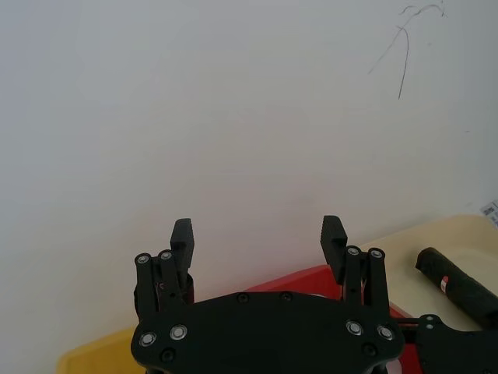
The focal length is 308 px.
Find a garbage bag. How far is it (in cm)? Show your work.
Pixel: (459, 284)
Opposite edges: (451, 301), (471, 276)
Apparent size = √((471 - 451)² + (301 - 276)²) = 32 px
True size ≈ 4.9 cm
Depth = focal length × true size / apparent size = 308 × 4.9 / 32 = 47.2 cm
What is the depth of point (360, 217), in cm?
53.9
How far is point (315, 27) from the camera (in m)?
0.391
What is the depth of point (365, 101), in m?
0.461
